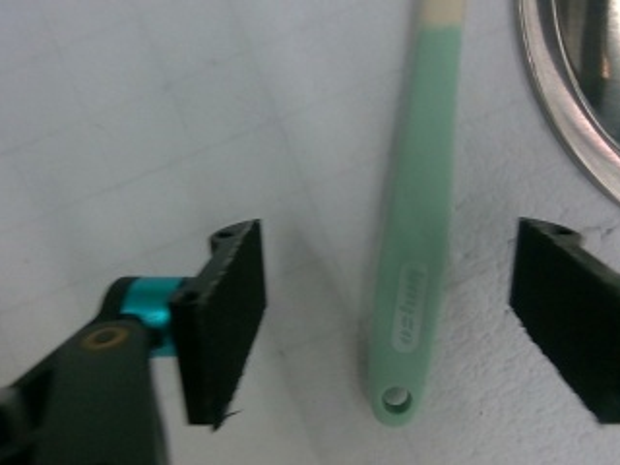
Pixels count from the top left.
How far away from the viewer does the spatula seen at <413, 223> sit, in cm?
Around 11.3 centimeters.
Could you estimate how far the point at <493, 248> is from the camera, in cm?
11.3 centimeters, roughly.
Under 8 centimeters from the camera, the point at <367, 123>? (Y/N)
N
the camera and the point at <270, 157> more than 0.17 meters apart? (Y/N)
N
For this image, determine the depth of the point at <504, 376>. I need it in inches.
I'd estimate 4.6 inches.
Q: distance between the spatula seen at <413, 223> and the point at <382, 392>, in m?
They're about 0.048 meters apart.
